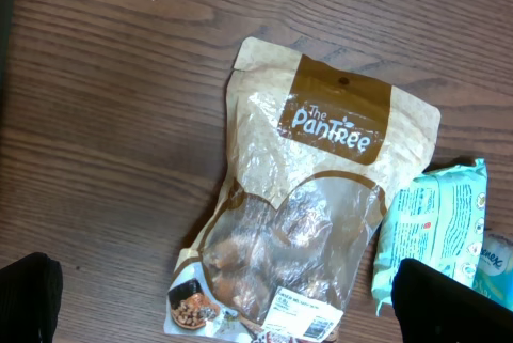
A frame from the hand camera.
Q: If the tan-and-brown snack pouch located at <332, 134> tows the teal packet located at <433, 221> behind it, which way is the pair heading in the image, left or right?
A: Left
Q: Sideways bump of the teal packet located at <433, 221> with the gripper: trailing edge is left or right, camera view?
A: Left
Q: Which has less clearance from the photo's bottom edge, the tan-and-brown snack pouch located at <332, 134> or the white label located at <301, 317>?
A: The white label
